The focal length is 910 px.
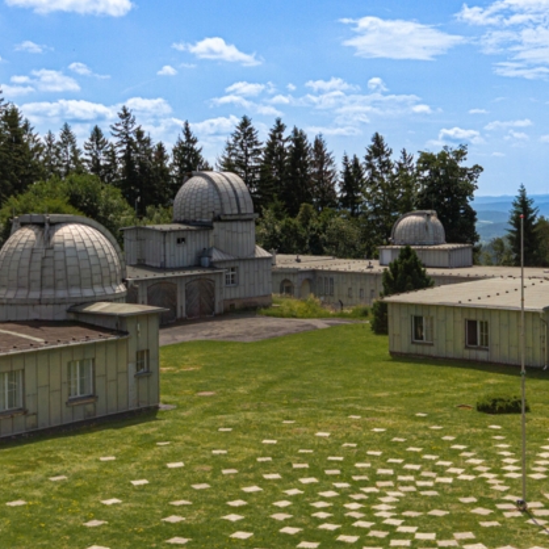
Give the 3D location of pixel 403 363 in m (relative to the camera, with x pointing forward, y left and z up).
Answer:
(39.67, -5.70, -3.91)

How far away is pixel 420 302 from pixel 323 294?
30.5 meters

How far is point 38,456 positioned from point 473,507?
11.5 meters

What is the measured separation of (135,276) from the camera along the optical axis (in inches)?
2121

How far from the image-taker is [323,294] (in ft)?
232

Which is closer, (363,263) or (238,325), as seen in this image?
(238,325)

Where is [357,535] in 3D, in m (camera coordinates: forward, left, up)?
(16.89, -1.57, -4.93)

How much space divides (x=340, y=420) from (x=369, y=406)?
8.80 ft

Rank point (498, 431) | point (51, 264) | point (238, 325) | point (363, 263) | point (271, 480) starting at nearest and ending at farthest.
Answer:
point (271, 480) < point (498, 431) < point (51, 264) < point (238, 325) < point (363, 263)

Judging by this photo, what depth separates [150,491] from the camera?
2012 cm

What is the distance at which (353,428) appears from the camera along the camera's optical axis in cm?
2662

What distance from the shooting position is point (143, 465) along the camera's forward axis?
74.0 feet

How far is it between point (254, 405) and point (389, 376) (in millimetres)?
7720

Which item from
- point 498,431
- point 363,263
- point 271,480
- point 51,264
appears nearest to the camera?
point 271,480

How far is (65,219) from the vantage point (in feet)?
113

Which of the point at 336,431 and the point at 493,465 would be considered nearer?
the point at 493,465

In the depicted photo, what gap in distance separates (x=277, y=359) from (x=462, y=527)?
79.8 ft

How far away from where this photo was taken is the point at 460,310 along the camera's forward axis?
39259 millimetres

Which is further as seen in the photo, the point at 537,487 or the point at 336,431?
the point at 336,431

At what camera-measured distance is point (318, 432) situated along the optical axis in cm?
2611

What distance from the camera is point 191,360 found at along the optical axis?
41.3m

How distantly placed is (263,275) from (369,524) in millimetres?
46062

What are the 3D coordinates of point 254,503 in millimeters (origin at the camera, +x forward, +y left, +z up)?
(19025, 435, -4847)
